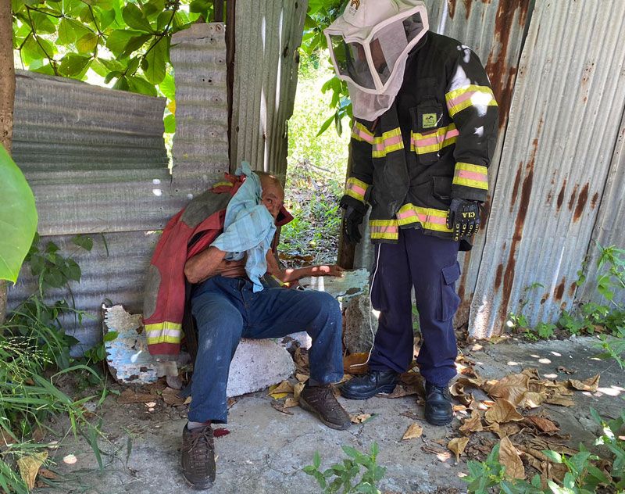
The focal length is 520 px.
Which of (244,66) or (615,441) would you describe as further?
(244,66)

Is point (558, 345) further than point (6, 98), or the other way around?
point (558, 345)

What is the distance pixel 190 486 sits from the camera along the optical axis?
7.27 feet

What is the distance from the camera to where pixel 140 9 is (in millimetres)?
3172

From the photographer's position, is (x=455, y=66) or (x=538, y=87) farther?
(x=538, y=87)

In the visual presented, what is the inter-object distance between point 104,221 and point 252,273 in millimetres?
944

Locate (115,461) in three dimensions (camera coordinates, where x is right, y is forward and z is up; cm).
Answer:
(-89, 233, -96)

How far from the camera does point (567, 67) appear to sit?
3.41 metres

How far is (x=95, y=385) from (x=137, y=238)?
0.86 m

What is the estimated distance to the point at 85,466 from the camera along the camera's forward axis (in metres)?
2.28

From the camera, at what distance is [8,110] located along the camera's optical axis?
7.06 ft

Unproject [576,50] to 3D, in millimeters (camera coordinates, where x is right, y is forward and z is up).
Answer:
(1725, 3389, 1282)

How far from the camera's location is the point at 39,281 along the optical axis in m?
2.75

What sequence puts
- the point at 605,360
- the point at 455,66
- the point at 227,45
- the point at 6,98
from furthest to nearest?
the point at 605,360 > the point at 227,45 > the point at 455,66 > the point at 6,98

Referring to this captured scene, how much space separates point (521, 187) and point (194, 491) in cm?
278

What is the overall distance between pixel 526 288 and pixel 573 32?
176 cm

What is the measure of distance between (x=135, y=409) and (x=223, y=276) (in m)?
0.84

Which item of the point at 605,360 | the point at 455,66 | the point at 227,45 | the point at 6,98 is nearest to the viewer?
the point at 6,98

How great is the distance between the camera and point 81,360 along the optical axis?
10.00ft

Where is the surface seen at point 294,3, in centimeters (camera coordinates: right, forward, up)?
(-11, 316, 148)

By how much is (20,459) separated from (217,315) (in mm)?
959

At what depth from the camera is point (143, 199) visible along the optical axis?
9.93ft

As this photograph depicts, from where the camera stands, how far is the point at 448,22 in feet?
10.5
